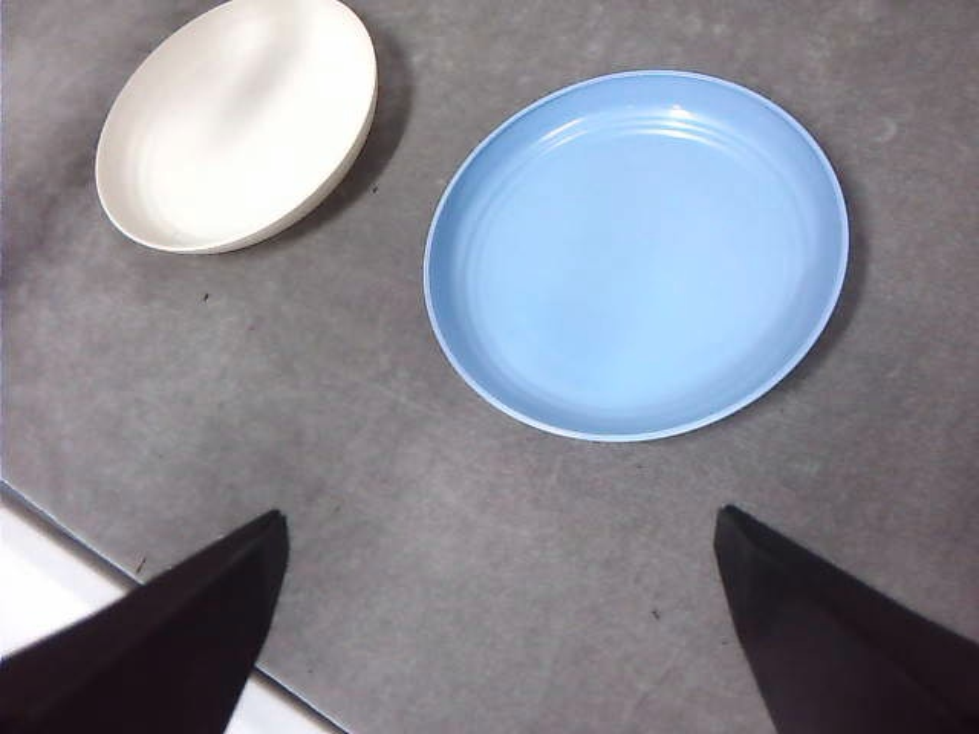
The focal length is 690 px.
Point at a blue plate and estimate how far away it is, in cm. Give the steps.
Location: (635, 253)
Opposite edges: (432, 324), (840, 188)
Apparent span = sqrt((840 - 432)^2 + (324 - 188)^2) = 430 px
True span ≈ 19.8 cm
Distance = focal length * true span / apparent span = 690 * 19.8 / 430 = 31.8 cm
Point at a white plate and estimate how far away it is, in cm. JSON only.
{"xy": [237, 123], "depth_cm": 46.4}
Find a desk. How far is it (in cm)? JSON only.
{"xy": [461, 519], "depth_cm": 32.9}
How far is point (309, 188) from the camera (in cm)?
41.9
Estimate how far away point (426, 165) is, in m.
0.412
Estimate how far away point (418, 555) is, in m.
0.328
